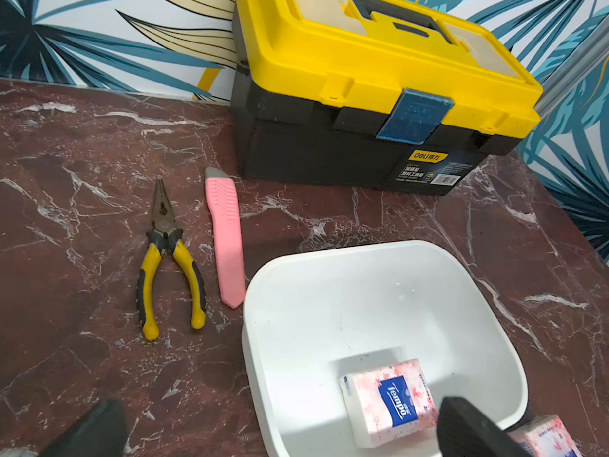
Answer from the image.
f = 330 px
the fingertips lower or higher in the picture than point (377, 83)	Lower
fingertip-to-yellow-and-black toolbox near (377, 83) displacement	Right by 3.7 in; up by 2.2 in; forward by 10.9 in
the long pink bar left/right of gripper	Left
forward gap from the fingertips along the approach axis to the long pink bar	9.4 in
